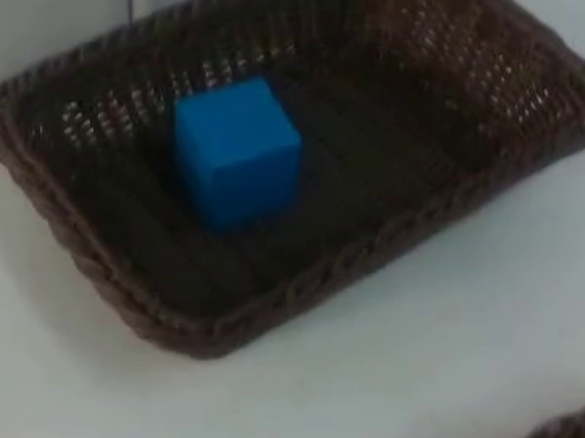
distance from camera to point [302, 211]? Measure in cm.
54.0 centimetres
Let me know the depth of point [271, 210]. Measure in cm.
52.8 centimetres
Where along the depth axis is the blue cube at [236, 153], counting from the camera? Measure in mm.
487 millimetres
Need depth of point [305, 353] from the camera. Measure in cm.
50.3 centimetres
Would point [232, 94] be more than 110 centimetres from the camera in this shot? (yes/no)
no
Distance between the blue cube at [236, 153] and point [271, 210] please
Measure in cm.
5.2 centimetres
